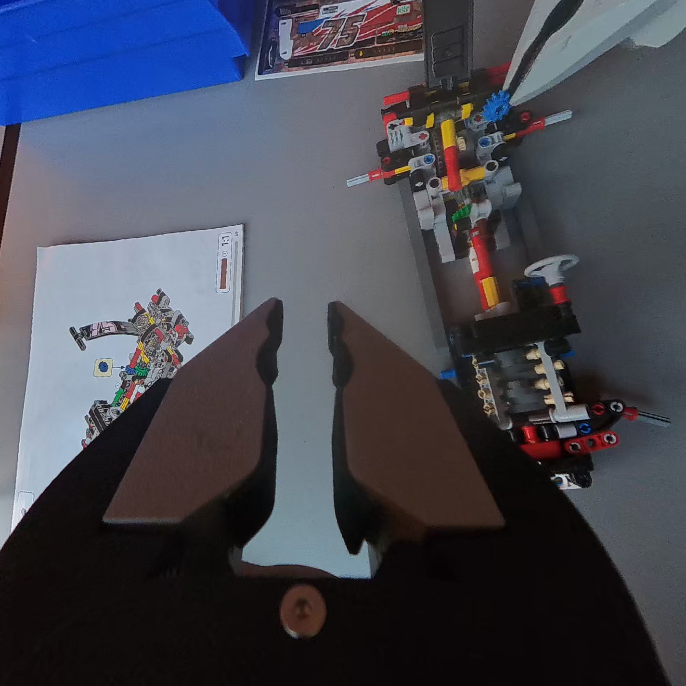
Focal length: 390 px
pixel (190, 5) camera depth (cm):
23.6
camera depth of the chassis near (485, 260) (cm):
22.9
the grey tabletop near (144, 170) camera range (cm):
31.4
camera range to the gear near (497, 110) (cm):
21.0
pixel (344, 273) distance from viewpoint (cm):
26.9
pixel (50, 52) z distance from camera (cm):
26.7
range pixel (675, 465) to the grey tabletop near (144, 170) (cm):
41.3
pixel (640, 182) observed depth (cm):
24.5
